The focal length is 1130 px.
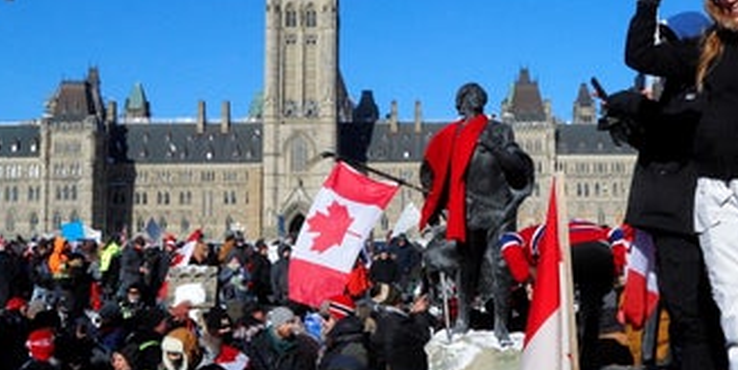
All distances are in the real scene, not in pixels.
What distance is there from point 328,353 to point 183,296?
2.56m

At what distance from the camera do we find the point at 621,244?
9354 millimetres

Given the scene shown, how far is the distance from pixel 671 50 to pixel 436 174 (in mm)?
3837

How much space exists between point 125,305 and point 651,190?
14599 millimetres

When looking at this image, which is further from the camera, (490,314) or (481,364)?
(490,314)

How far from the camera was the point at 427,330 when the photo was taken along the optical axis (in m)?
9.83

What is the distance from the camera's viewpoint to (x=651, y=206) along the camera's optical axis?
17.3 feet

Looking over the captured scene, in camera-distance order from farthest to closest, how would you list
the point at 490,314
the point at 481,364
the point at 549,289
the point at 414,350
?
the point at 490,314, the point at 481,364, the point at 414,350, the point at 549,289

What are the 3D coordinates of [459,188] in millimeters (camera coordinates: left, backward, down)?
(-670, -8378, 26)

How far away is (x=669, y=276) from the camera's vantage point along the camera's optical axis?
5.09m

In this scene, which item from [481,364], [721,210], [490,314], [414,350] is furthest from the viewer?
[490,314]

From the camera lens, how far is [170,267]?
915 inches

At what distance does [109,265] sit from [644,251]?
2070cm

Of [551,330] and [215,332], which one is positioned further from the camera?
[215,332]

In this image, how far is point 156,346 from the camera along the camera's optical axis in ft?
27.3

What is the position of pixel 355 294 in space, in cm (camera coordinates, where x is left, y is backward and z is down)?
(16, -1452, 139)

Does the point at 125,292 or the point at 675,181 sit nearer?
the point at 675,181

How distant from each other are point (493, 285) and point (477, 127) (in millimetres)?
1235

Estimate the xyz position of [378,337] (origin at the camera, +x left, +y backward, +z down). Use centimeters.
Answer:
(-7, -808, 108)

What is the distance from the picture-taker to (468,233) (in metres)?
8.49

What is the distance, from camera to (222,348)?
8.30 meters

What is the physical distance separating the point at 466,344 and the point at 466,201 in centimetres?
104

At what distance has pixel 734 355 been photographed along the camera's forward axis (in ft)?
12.9
